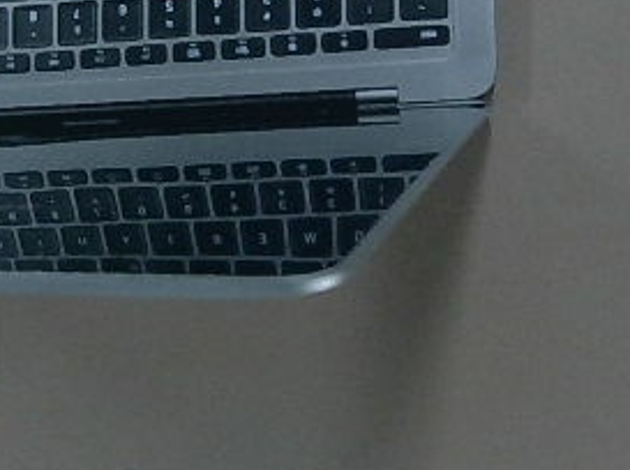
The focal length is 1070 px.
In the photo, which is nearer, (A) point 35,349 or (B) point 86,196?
(B) point 86,196

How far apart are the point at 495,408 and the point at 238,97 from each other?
5.53 inches

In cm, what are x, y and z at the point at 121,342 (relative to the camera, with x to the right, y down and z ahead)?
(-7.2, 3.9, 40.6)

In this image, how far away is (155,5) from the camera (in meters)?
0.39

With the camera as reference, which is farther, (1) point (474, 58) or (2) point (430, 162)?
(1) point (474, 58)

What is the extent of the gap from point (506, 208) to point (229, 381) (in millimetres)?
118

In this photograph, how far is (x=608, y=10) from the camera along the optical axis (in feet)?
1.15

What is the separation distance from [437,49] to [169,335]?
5.65 inches

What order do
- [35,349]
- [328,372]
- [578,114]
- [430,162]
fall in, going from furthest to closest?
1. [35,349]
2. [328,372]
3. [578,114]
4. [430,162]

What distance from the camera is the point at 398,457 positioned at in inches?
14.78

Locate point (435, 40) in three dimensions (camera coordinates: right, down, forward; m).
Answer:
(0.041, -0.067, 0.363)

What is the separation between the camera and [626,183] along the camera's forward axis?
1.151 ft

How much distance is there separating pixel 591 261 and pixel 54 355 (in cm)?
20.3

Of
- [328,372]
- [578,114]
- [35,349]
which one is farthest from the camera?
[35,349]

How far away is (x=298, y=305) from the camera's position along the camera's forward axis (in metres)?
0.39

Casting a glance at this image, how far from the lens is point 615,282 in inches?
13.90

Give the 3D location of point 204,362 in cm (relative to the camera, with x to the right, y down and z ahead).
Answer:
(-4.0, 4.6, 39.6)

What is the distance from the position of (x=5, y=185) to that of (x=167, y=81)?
0.11 metres

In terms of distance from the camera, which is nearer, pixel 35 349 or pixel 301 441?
pixel 301 441

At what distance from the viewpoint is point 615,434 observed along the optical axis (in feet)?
1.16

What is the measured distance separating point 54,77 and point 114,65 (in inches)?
1.00

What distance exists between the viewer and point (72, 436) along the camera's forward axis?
0.41 metres

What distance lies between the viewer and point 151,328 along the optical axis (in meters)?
0.40
